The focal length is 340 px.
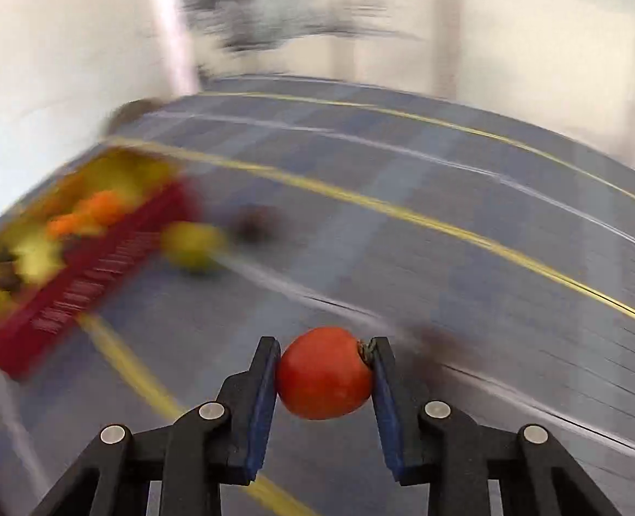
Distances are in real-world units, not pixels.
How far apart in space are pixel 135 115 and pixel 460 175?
1.684 m

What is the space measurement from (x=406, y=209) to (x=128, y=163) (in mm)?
314

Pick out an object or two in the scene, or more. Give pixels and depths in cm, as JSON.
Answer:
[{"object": "yellow-green fruit", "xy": [192, 246], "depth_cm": 21.9}, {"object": "tin box", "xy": [96, 284], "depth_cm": 21.7}, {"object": "dark blurred fruit", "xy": [440, 346], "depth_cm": 17.9}]

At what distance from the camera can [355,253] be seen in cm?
23.9

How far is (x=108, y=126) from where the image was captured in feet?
4.426

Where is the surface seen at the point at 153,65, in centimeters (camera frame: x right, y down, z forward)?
(-88.8, -104.6, 144.3)

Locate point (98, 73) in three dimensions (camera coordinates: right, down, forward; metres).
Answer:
(-1.092, -0.918, 1.219)

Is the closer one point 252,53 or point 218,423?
point 218,423

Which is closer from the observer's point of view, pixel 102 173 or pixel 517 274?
pixel 517 274

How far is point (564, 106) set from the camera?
0.562 metres

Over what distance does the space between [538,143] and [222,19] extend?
4.775 feet

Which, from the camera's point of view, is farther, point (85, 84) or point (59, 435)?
point (85, 84)

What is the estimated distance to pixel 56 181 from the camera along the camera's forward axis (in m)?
0.418

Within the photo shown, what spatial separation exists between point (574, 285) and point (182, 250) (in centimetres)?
28.7

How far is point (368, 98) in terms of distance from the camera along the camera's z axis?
48.3 centimetres

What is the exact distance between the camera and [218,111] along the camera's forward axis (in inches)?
19.77

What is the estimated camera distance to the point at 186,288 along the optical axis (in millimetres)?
228

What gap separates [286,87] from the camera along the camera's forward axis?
1.847 feet
